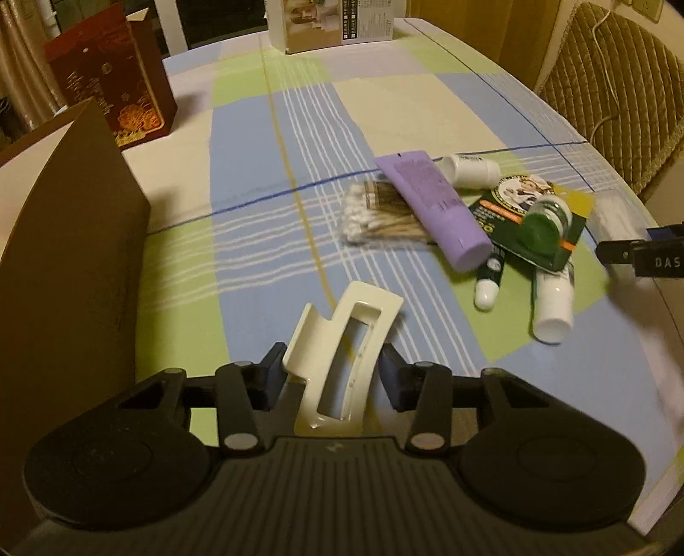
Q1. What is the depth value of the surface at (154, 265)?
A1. About 214 millimetres.

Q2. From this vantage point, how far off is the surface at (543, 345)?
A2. About 175 millimetres.

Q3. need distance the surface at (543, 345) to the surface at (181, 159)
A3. About 347 millimetres.

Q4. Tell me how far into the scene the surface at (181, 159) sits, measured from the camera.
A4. About 276 millimetres.

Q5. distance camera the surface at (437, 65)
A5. About 379 millimetres.

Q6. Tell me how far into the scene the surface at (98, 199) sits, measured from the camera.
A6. About 159 millimetres.

